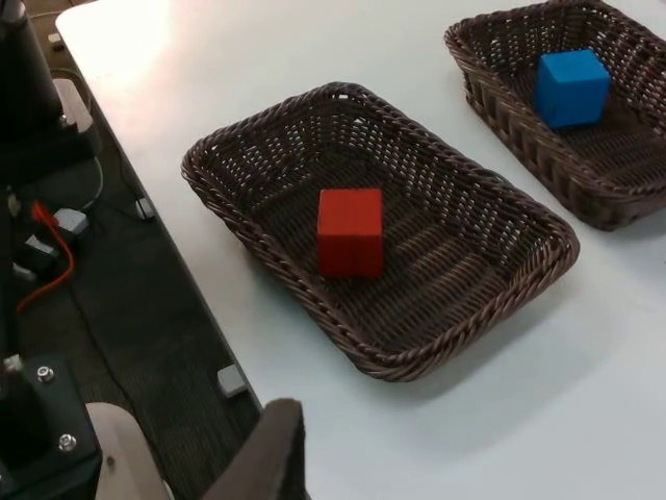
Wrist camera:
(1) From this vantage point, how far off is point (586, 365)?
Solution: Its depth is about 0.457 metres.
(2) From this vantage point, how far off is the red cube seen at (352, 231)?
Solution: Its depth is about 0.466 metres.
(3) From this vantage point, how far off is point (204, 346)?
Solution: Its depth is about 1.385 metres.
